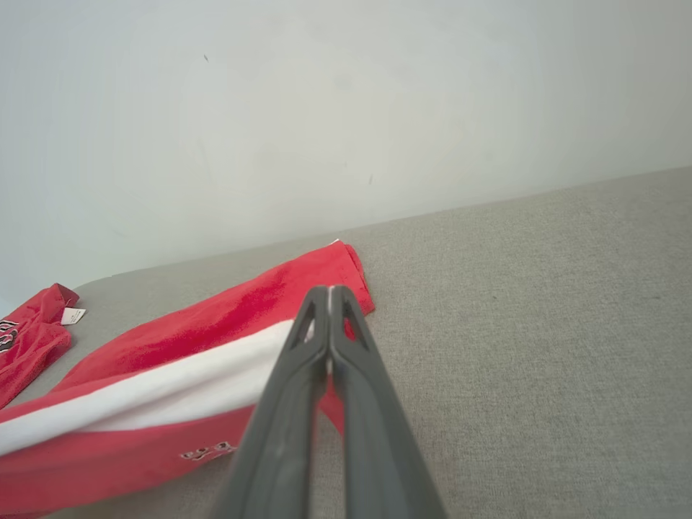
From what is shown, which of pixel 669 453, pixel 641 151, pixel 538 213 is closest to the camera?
pixel 669 453

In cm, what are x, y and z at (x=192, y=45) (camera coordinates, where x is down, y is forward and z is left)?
(-29.8, 47.9, 21.4)

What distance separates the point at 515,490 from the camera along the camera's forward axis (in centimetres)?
17.3

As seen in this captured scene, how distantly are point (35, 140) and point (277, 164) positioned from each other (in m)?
0.477

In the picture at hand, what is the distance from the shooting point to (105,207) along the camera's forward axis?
0.689 m

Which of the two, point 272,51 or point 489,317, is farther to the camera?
point 272,51

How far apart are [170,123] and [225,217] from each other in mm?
177

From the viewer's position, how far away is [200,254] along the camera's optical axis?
28.07 inches

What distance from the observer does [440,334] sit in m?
0.257

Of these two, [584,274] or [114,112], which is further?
[114,112]

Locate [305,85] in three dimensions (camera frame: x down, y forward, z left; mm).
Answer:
(-240, 484, 55)

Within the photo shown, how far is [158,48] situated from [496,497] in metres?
0.628

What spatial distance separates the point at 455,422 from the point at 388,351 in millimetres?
68

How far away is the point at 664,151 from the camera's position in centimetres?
44.5

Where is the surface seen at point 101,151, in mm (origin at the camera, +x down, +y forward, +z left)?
(-193, 612, 435)

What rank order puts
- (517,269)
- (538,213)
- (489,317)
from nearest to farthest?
(489,317) → (517,269) → (538,213)

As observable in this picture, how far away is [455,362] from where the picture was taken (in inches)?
9.30

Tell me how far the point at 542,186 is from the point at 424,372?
39.3cm

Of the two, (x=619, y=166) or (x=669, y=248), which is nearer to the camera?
(x=669, y=248)

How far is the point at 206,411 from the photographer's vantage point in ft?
0.422

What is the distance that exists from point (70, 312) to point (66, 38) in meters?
0.411

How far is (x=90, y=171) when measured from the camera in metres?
0.644

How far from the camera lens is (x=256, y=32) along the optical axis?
45.5cm
